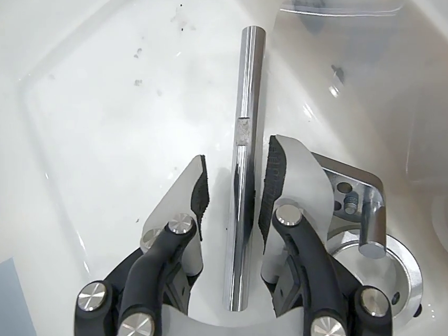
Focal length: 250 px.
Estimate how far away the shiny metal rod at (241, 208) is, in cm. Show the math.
Physical span: about 15.2 cm
Opposite edges: (234, 311), (254, 25)
Span in the image = sqrt((254 - 234)^2 + (311 - 25)^2) = 287 px
Depth = focal length * physical span / span in the image = 250 * 15.2 / 287 = 13.2 cm
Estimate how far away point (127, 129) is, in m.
0.165
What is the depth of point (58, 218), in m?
0.176
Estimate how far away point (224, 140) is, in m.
0.147
